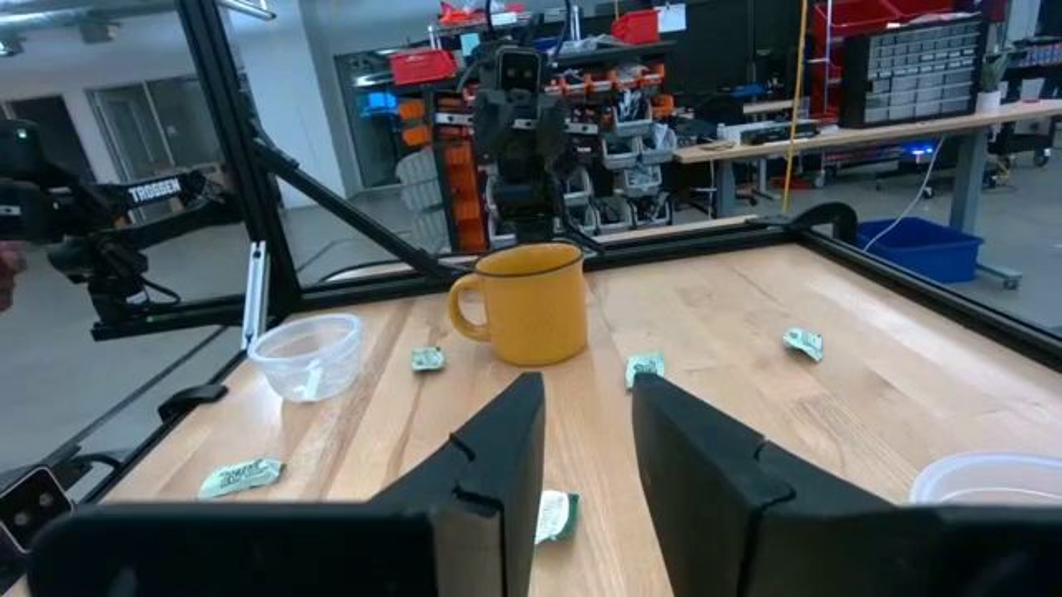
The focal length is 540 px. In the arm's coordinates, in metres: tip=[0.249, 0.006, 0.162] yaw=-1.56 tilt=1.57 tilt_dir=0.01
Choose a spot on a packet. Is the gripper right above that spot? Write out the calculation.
Packet: pixel (556, 514)
Spot straight below the gripper: below the image
Offset right in the image ≈ -0.021 m
Offset up in the image ≈ 0.160 m
Image right, in the arm's axes = (cos(yaw), sin(yaw)) = (cos(-1.56), sin(-1.56)) = (0.011, -1.000)
Image up, in the arm's axes = (-sin(yaw), cos(yaw)) = (1.000, 0.011)
Move = offset right × image right + offset up × image up = -0.021 × (0.011, -1.000) + 0.160 × (1.000, 0.011) = (0.160, 0.023) m
Target = tip + move = (0.249, 0.006) + (0.160, 0.023) = (0.409, 0.029) m
Distance to move = √(0.160² + 0.023²) = 0.162 m
Lined up (within 0.02 m)? 0.162 ≥ 0.02, so no
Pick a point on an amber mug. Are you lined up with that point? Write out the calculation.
Amber mug: pixel (530, 305)
Spot straight below the gripper: below the image
Offset right in the image ≈ -0.030 m
Offset up in the image ≈ 0.357 m
Image right, in the arm's axes = (cos(yaw), sin(yaw)) = (cos(-1.56), sin(-1.56)) = (0.011, -1.000)
Image up, in the arm's axes = (-sin(yaw), cos(yaw)) = (1.000, 0.011)
Move = offset right × image right + offset up × image up = -0.030 × (0.011, -1.000) + 0.357 × (1.000, 0.011) = (0.357, 0.034) m
Target = tip + move = (0.249, 0.006) + (0.357, 0.034) = (0.606, 0.040) m
Distance to move = √(0.357² + 0.034²) = 0.359 m
Lined up (within 0.02 m)? 0.359 ≥ 0.02, so no
